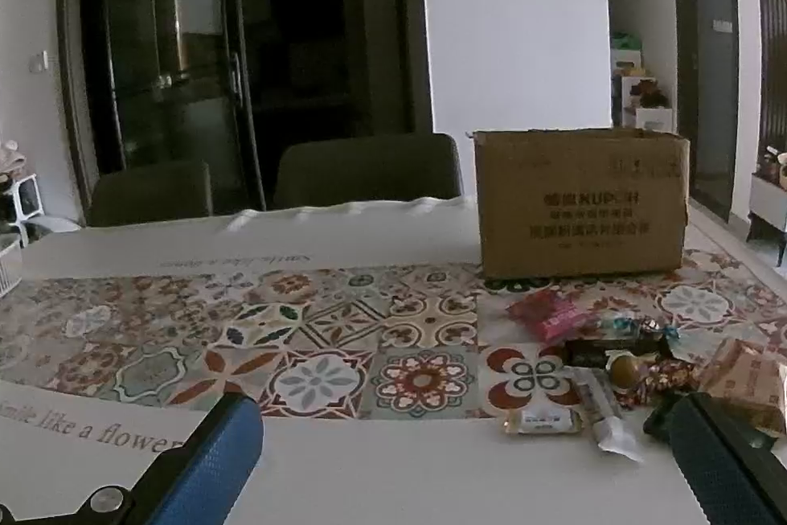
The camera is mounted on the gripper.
Of the pair the shiny copper bag near (752, 387) and the cardboard box near (580, 204), the one farther out is the cardboard box.
The distance between the lens and the dark bar near (612, 350) is 15.6 inches.
Taking depth into account, the cardboard box near (580, 204) and the patterned runner near (280, 343) are 13.2 inches apart.
In this image, the depth of the pink packet near (547, 313) is roughly 17.5 inches.
Of the two, the patterned runner near (280, 343) and the small biscuit pack near (543, 420), the one nearest the camera is the small biscuit pack.
